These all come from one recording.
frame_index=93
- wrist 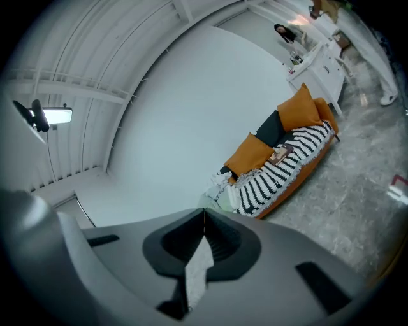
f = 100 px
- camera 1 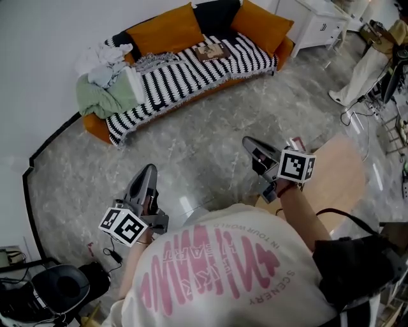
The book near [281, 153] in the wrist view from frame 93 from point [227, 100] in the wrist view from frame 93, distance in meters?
0.832 m
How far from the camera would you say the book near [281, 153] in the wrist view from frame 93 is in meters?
0.697 m.
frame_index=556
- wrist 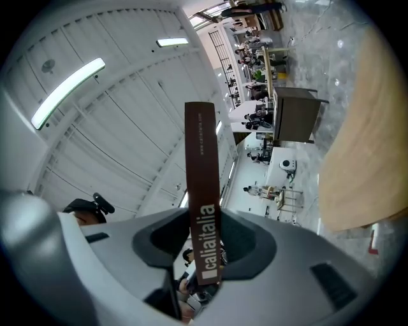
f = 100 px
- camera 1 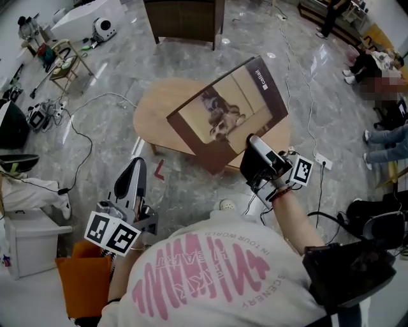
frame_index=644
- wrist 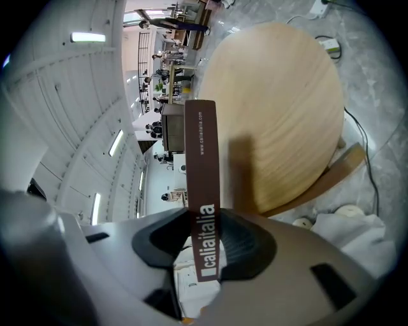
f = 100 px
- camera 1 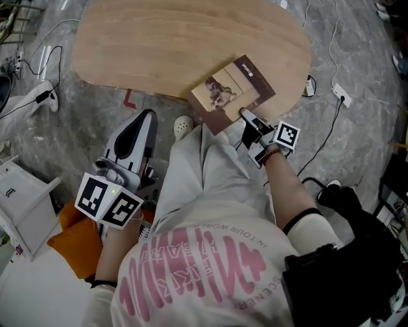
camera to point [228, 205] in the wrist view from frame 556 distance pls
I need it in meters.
Estimated at 3.982 m.
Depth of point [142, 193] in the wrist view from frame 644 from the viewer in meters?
It's about 3.788 m away.
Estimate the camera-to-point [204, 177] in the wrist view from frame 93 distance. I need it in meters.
I'd say 1.330 m.
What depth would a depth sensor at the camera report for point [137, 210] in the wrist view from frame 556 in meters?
1.390 m, roughly.
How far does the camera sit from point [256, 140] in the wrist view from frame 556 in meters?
Around 4.530 m.
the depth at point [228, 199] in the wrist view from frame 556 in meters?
4.131 m from the camera.
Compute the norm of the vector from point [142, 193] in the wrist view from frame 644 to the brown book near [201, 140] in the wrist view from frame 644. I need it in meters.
Straight line: 4.978 m.
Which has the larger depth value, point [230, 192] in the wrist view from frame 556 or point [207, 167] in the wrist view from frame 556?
I'd go with point [230, 192] in the wrist view from frame 556.
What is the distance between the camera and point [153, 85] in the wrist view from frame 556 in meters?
I'd estimate 1.342 m.
